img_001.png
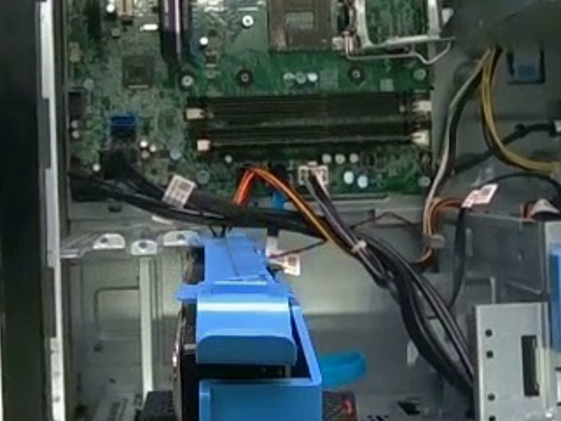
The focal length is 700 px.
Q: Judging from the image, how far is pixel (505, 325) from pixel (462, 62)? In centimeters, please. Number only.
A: 21.5
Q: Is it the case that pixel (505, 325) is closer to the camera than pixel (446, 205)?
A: Yes.
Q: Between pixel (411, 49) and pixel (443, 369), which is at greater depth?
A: pixel (411, 49)
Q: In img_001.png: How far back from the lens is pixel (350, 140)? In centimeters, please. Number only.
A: 46.5
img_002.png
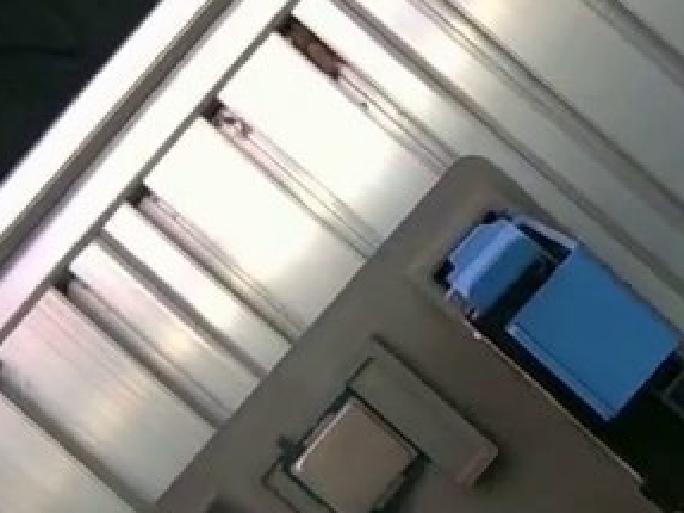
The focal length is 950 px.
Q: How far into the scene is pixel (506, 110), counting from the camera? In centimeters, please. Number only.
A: 33.2
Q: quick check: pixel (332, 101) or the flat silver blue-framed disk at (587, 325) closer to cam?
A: flat silver blue-framed disk at (587, 325)
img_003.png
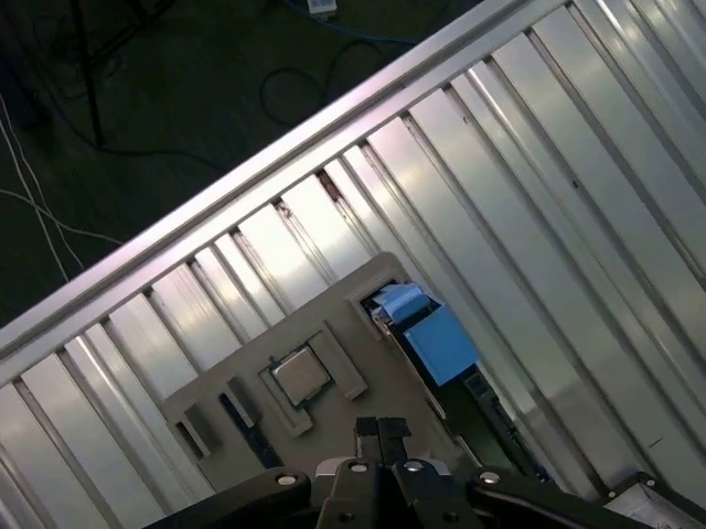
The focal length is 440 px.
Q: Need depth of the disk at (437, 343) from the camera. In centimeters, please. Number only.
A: 17.6
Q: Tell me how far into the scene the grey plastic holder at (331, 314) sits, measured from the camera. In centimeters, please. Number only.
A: 32.6
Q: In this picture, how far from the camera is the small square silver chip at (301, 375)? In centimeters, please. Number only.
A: 31.6
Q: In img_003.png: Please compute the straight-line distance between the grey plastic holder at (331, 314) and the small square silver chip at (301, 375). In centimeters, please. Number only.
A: 4.9
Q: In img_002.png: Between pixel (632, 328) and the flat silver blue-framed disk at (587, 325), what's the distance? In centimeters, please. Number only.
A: 0.8
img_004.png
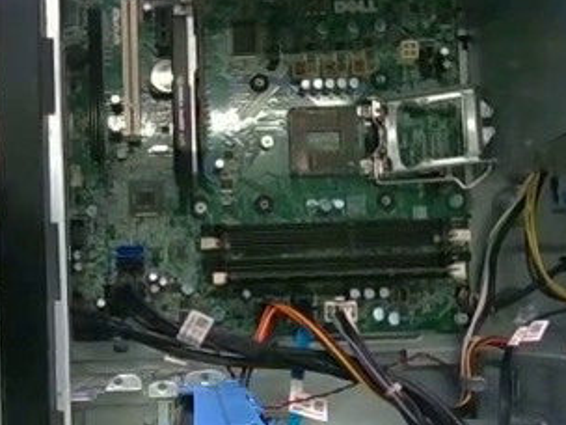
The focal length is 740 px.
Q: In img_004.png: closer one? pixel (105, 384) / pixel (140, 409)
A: pixel (105, 384)
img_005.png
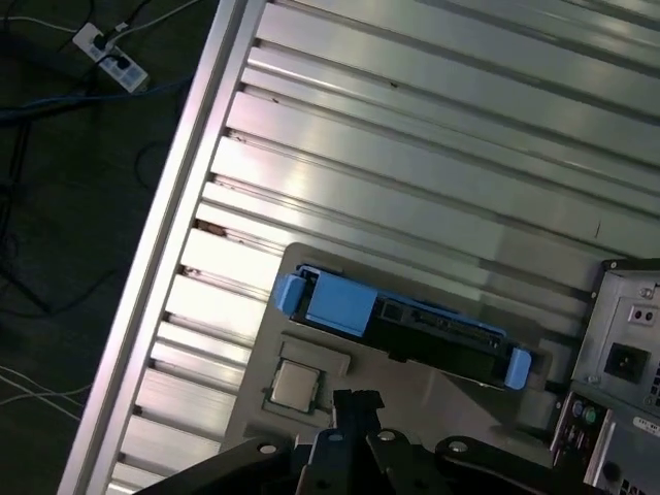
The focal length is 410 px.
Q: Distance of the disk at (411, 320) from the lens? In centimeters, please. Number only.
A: 18.0
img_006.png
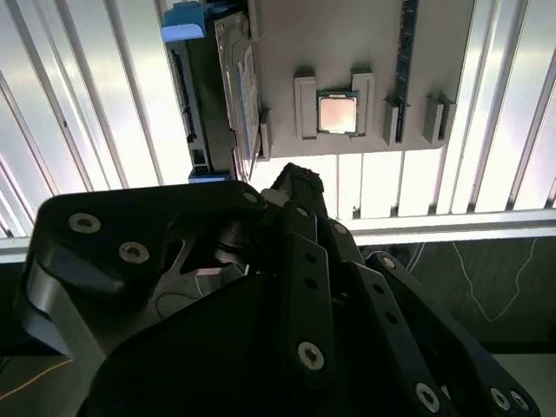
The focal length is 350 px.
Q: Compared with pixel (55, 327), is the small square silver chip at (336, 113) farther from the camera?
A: Yes.
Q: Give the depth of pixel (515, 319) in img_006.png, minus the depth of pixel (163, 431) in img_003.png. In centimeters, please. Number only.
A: 134.4
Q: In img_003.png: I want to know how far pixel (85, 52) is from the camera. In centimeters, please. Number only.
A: 104.1
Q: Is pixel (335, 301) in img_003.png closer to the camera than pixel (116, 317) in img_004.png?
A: Yes.
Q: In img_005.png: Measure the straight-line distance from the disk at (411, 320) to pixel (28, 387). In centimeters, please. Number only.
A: 136.6
